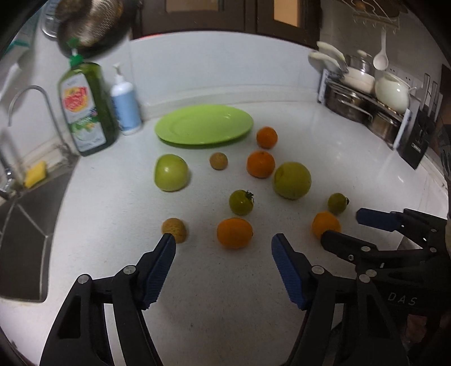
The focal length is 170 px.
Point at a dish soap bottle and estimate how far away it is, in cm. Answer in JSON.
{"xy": [87, 106], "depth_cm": 24.7}
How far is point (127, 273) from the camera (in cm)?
7.0
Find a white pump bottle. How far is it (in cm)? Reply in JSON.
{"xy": [125, 108], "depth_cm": 32.3}
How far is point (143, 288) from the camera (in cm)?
6.4
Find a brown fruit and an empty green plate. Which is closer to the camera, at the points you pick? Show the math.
Brown fruit: pixel (174, 229), depth ≈ 16.8 cm
Empty green plate: pixel (203, 124), depth ≈ 37.9 cm
Comparison: 16.8 < 37.9
Closer to the camera: brown fruit
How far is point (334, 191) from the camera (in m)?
0.234
